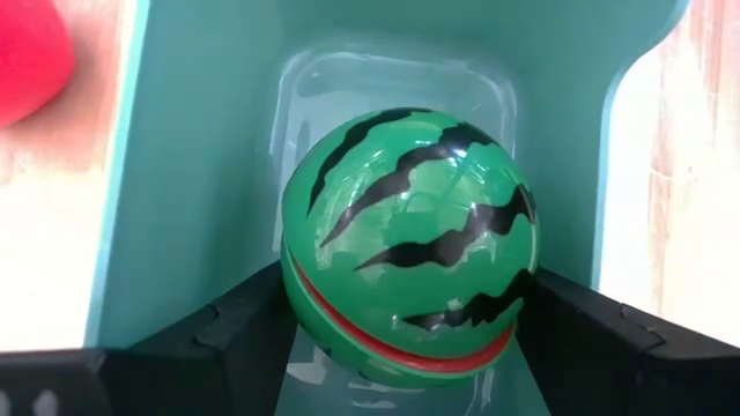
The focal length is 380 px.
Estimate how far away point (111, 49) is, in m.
0.12
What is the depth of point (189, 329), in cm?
6.5
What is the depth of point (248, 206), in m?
0.12
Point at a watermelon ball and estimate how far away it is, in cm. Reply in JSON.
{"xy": [409, 254], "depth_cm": 7.2}
